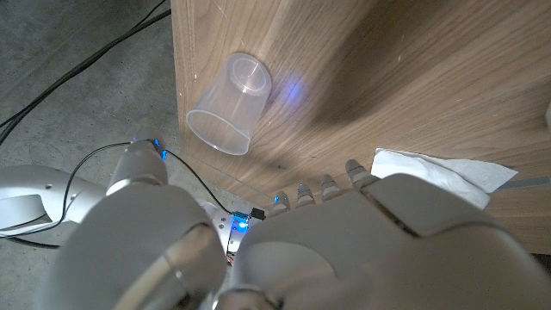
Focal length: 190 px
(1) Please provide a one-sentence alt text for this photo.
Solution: A robotic hand is positioned at the edge of a table that holds a plastic cup and a folded white sheet.
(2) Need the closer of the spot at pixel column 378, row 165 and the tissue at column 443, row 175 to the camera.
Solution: tissue at column 443, row 175
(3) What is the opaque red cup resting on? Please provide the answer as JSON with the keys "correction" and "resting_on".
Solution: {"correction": "The cup is clear and see-through, not opaque red.", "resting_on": "table"}
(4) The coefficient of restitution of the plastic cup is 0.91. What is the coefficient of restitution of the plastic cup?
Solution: The coefficient of restitution of the plastic cup is 0.91.
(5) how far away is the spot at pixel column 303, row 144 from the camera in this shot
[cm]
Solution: 34.8
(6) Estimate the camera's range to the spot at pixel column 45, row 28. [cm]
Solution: 75.4
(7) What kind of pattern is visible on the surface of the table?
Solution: The surface of the table displays a wood grain pattern.
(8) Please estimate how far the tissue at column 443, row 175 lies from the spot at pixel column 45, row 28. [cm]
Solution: 132.0
